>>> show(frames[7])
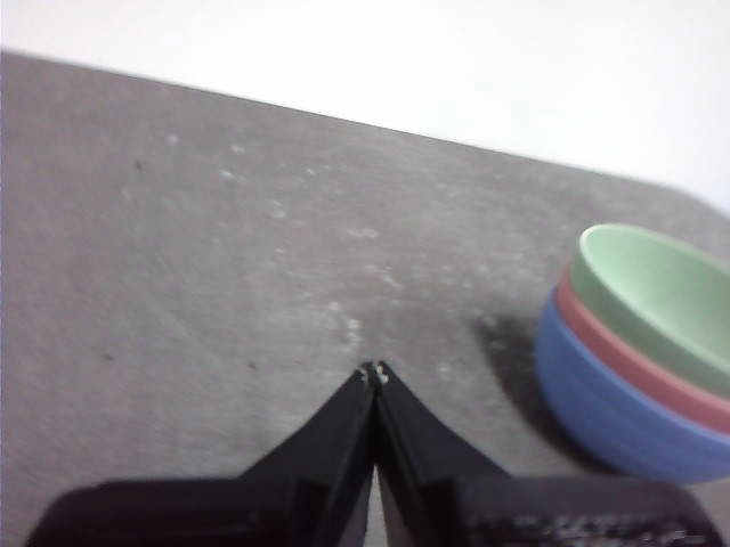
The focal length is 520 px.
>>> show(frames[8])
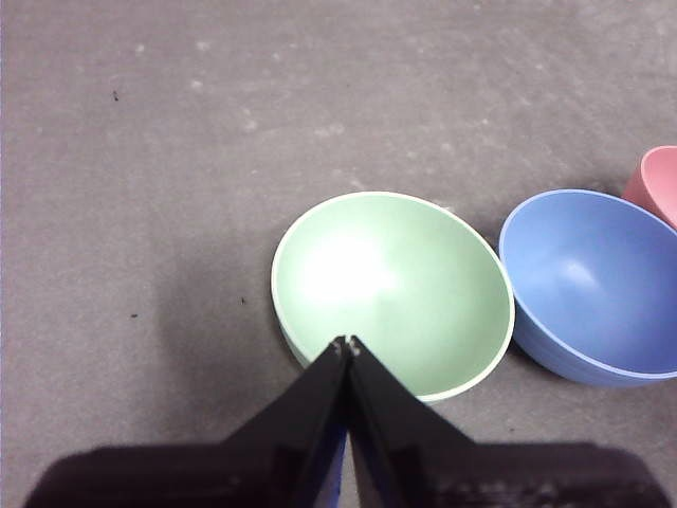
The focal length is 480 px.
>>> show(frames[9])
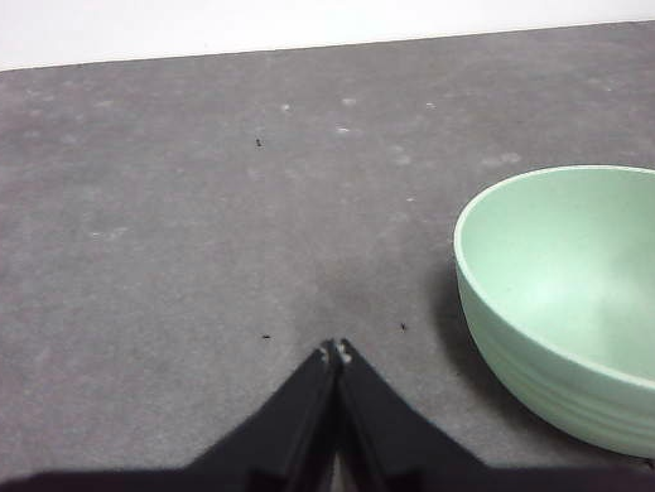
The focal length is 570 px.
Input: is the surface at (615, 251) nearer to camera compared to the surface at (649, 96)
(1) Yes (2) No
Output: (1) Yes
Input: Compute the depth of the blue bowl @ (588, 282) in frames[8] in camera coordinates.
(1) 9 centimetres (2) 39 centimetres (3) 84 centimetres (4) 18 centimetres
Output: (2) 39 centimetres
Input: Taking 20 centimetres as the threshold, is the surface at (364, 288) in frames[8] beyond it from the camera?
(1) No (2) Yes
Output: (2) Yes
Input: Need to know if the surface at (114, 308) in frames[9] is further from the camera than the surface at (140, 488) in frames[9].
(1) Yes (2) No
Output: (1) Yes
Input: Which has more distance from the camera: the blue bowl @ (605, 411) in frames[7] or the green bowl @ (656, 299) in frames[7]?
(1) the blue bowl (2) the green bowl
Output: (2) the green bowl
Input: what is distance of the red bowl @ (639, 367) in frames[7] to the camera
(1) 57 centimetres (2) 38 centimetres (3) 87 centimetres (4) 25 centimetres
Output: (4) 25 centimetres
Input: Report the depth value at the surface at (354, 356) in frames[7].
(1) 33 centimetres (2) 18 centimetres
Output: (1) 33 centimetres
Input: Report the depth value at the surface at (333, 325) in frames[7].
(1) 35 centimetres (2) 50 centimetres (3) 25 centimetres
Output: (1) 35 centimetres
